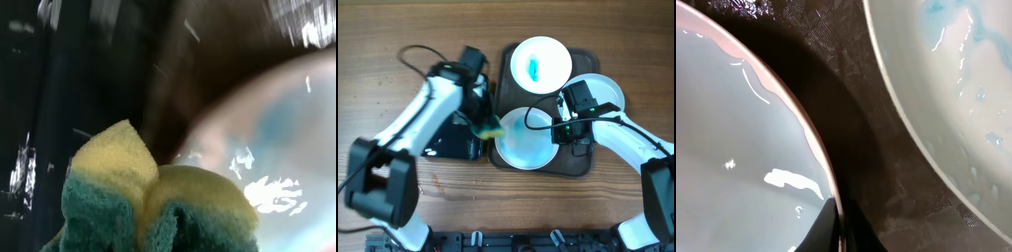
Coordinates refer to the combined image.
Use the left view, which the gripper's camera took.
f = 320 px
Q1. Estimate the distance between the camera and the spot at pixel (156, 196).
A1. ~8.9 cm.

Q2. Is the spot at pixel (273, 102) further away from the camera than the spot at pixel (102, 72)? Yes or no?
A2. Yes.

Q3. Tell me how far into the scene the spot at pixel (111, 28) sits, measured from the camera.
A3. ~14.0 cm.

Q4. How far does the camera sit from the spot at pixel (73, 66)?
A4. ~14.2 cm.

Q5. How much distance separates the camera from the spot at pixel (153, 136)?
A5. ~16.8 cm.

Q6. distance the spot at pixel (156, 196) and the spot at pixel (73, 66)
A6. ~8.1 cm.

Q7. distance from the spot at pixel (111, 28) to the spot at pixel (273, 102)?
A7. ~9.8 cm.

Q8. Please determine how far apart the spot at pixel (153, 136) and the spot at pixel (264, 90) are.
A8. ~6.5 cm.

